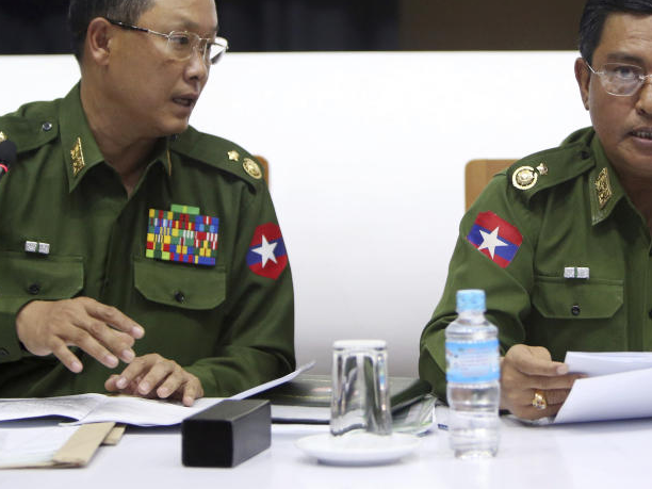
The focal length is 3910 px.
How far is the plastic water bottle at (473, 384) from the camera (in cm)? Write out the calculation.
Edge pixels: (473, 289), (473, 456)
Actual span ≈ 18.9 cm
Apparent span = 456 − 289 = 167 px
Distance = focal length × actual span / apparent span = 3910 × 18.9 / 167 = 442.5 cm
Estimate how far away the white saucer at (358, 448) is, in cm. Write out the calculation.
Edge pixels: (297, 445), (418, 445)
Actual span ≈ 13.5 cm
Apparent span = 418 − 297 = 121 px
Distance = focal length × actual span / apparent span = 3910 × 13.5 / 121 = 436.2 cm
